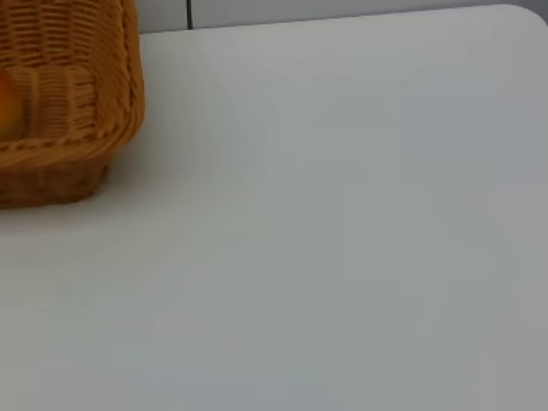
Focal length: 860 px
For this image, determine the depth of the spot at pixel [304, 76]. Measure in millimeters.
653 millimeters.
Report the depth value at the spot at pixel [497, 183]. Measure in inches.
22.4 inches.
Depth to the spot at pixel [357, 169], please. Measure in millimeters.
578 millimeters.
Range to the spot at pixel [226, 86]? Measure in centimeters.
64.3 centimeters.
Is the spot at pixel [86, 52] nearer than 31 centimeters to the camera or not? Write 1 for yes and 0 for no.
0
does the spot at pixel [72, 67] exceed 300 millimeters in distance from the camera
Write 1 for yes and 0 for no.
1
